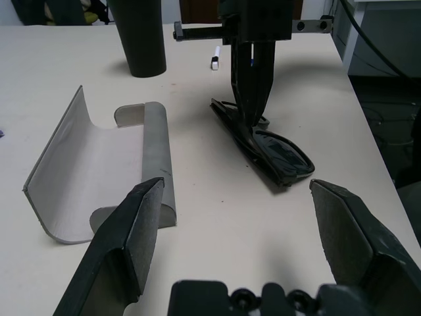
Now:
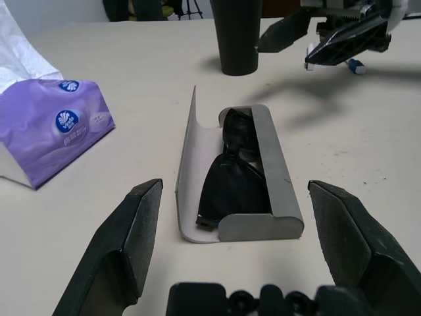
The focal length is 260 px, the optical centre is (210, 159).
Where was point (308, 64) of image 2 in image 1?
[213, 64]
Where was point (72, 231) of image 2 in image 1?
out of view
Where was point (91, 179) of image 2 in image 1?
out of view
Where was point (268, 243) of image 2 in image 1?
hidden
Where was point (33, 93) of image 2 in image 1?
out of view
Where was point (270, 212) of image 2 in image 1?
hidden
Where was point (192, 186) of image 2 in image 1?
[77, 187]
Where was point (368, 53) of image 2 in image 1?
hidden
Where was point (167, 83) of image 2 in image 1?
[71, 87]
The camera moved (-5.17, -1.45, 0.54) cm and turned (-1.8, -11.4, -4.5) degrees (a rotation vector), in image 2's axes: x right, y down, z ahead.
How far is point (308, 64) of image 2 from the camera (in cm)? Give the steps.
In image 1: (213, 64)
Lens distortion: small
With the camera's turn undone = (213, 64) rotated by (1.8, 11.4, 4.5) degrees = (274, 55)
Shift in x = 274 − 308 = -34 px
Pixels from centre = 274 − 210 = 64 px
Depth = (focal length × move right − pixels from centre × move ahead) ÷ shift = (260 × (-5.17) − 64 × 0.54) ÷ (-34) = (-1344.2 − 34.56) ÷ (-34) = -1378.76 ÷ (-34) = 40.6 cm
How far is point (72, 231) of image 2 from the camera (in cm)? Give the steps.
In image 1: out of view, so can't triangulate
Depth by eye ≈ 20.7 cm
